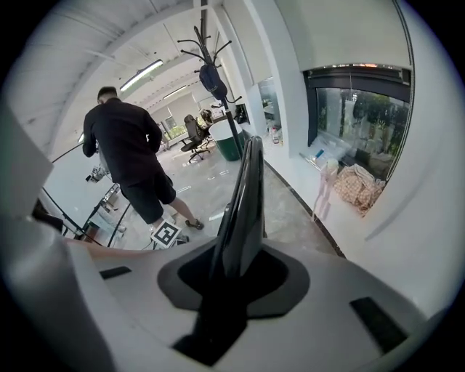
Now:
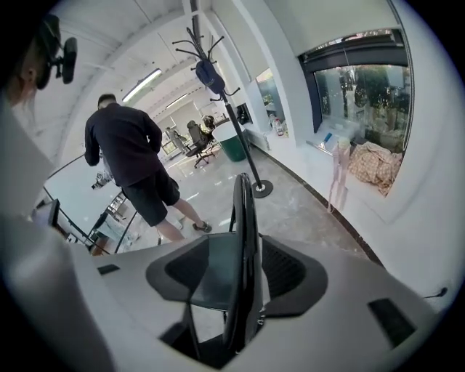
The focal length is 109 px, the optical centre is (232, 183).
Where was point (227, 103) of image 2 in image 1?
[227, 110]
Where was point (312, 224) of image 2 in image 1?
[296, 229]
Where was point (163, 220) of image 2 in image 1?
[159, 218]
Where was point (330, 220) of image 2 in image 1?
[312, 228]
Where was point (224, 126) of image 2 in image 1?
[222, 124]
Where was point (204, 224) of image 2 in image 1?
[197, 221]
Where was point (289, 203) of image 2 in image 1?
[277, 208]
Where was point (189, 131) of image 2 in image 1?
[186, 125]
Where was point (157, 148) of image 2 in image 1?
[156, 148]
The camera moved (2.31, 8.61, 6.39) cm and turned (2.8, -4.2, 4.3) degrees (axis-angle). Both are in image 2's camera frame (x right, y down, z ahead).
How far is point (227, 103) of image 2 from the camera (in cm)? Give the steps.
Same point in image 1: (227, 110)
Lens distortion: too large to triangulate
Estimated depth: about 78.2 cm
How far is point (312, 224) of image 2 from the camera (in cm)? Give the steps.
Same point in image 1: (296, 229)
Lens distortion: too large to triangulate
Estimated depth: about 76.7 cm
